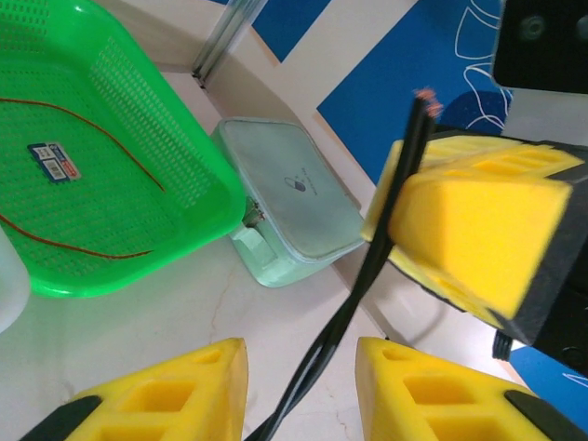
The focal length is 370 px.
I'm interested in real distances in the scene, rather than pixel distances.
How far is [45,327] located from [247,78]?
1.873 ft

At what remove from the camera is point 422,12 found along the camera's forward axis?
54.6 cm

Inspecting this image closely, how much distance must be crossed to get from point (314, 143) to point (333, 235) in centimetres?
21.0

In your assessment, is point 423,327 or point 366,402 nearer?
point 366,402

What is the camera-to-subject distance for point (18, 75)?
1.458 feet

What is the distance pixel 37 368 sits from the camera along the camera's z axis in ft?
1.015

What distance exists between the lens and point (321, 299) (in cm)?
59.2

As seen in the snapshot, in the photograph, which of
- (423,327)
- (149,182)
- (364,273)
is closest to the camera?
(364,273)

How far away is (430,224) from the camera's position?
8.3 cm

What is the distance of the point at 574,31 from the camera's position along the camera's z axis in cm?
12.1

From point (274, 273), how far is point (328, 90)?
13.85 inches

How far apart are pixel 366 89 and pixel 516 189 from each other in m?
0.587

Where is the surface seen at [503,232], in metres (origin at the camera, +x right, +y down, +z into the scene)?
(0.047, 0.003, 0.082)

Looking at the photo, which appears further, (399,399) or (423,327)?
(423,327)

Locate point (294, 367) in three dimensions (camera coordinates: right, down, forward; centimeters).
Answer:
(0.1, 19.5, 48.3)

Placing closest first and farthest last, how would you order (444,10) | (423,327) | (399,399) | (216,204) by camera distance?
1. (399,399)
2. (216,204)
3. (444,10)
4. (423,327)

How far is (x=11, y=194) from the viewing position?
368 mm

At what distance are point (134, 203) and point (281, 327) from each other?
25.3 cm

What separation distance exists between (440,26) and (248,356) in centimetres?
54.0

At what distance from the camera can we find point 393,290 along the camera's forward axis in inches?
27.22

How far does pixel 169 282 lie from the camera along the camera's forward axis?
1.421ft

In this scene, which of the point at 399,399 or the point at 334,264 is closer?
the point at 399,399

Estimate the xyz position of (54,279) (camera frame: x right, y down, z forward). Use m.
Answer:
(-0.176, 0.043, 0.266)
